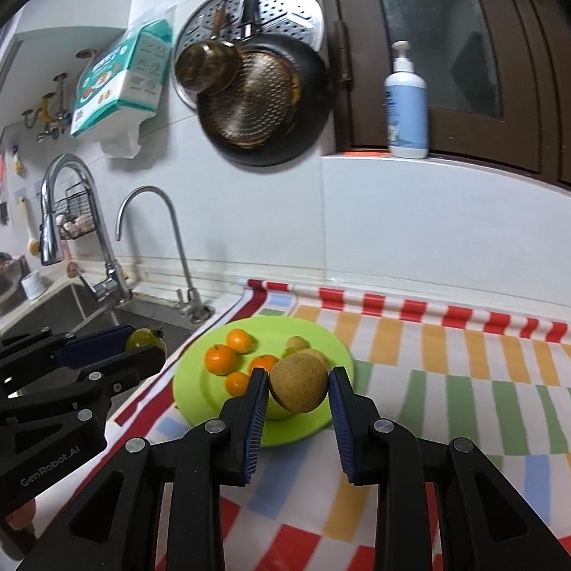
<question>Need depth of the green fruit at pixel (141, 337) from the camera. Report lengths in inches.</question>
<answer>Estimated at 6 inches.</answer>
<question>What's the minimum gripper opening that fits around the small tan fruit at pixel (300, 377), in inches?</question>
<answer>1 inch or so.</answer>
